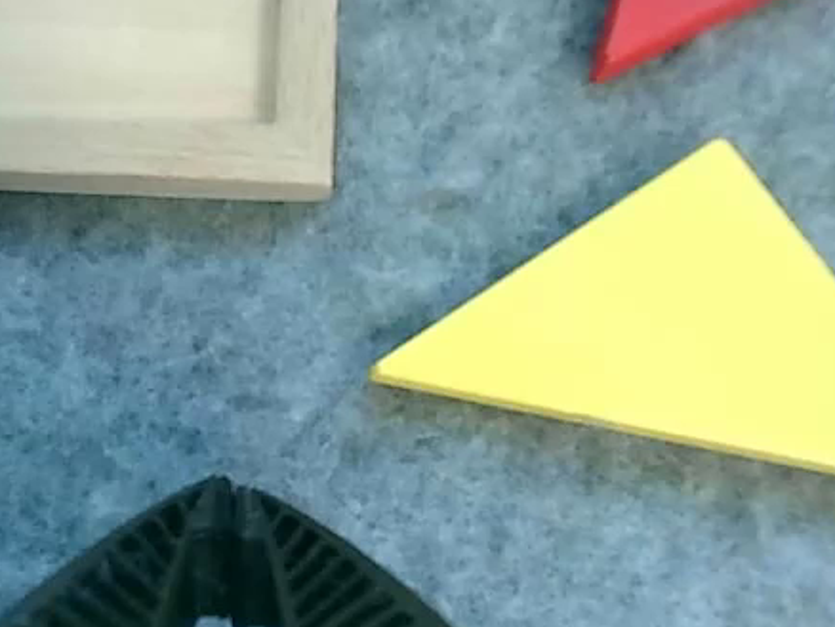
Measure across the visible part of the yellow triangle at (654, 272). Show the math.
Physical size ≈ 4.5 cm
Edges: (623, 431), (677, 162)
Size in the image = √((677 − 623)² + (431 − 162)²) = 274 px
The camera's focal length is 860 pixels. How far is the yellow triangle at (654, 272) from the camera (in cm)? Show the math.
Depth = focal length × physical size / size in the image = 860 × 4.5 / 274 = 14.1 cm
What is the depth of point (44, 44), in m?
0.151
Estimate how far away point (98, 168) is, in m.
0.140
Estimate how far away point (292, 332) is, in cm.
14.3
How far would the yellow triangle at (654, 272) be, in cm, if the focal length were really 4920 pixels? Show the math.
Depth = focal length × physical size / size in the image = 4920 × 4.5 / 274 = 80.8 cm
